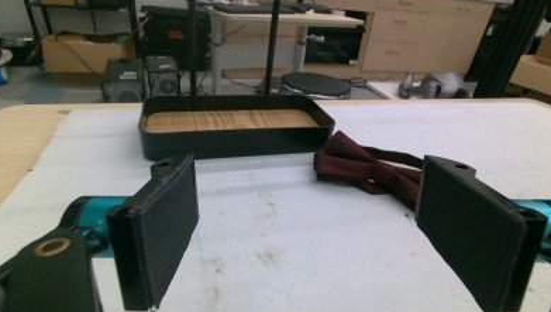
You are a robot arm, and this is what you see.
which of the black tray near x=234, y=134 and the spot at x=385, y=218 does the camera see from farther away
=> the black tray near x=234, y=134
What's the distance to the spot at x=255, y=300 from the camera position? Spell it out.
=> eighteen centimetres
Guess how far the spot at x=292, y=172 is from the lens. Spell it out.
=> thirty centimetres
